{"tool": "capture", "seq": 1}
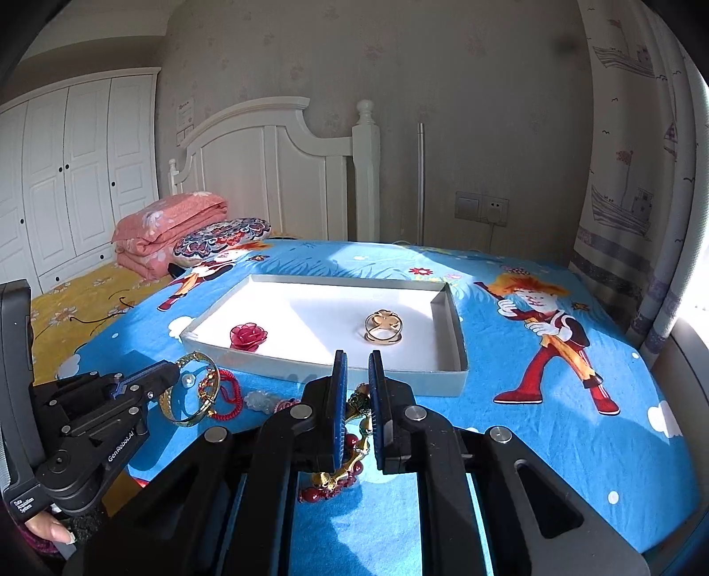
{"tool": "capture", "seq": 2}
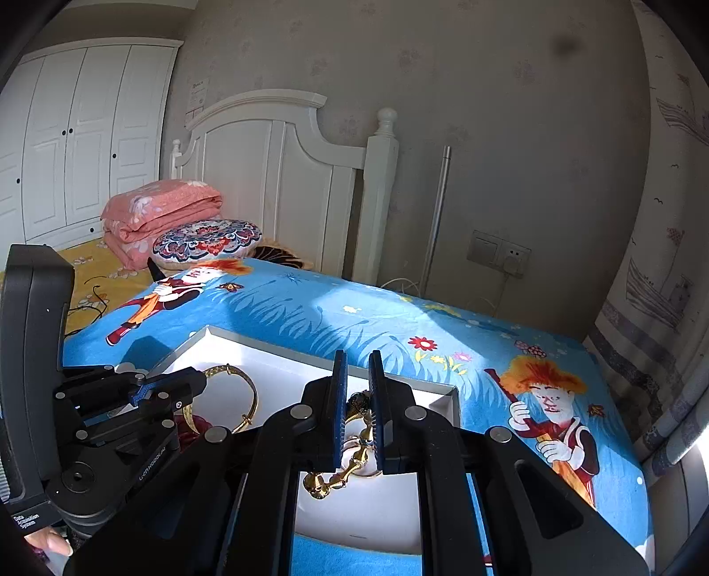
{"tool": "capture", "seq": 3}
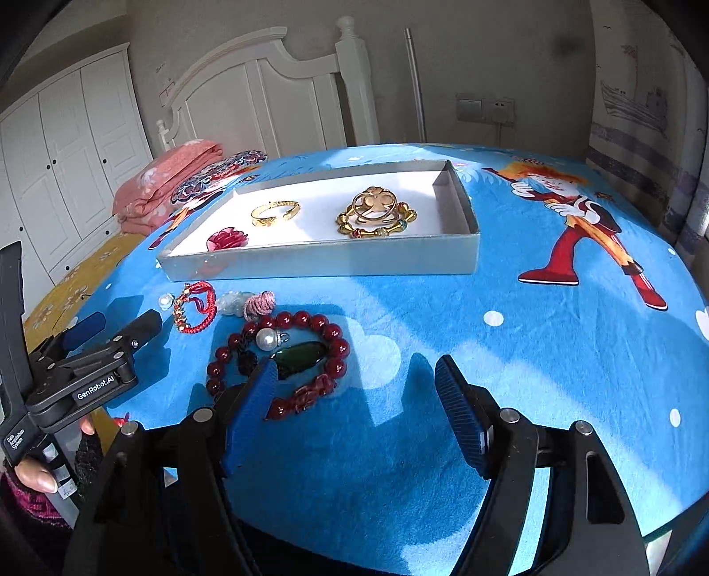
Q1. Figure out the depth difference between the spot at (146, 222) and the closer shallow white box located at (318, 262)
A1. Approx. 714 millimetres.

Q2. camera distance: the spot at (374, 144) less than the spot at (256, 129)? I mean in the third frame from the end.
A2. Yes.

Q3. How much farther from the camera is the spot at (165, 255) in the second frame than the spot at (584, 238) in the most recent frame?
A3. 460 millimetres.

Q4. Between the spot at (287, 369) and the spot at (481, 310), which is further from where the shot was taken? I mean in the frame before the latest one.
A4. The spot at (481, 310).

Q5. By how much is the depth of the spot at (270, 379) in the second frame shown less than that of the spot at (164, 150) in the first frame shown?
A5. 1254 millimetres.

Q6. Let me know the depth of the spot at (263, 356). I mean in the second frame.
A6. Approx. 285 millimetres.

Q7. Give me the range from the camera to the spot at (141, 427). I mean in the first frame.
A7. Approx. 104 millimetres.

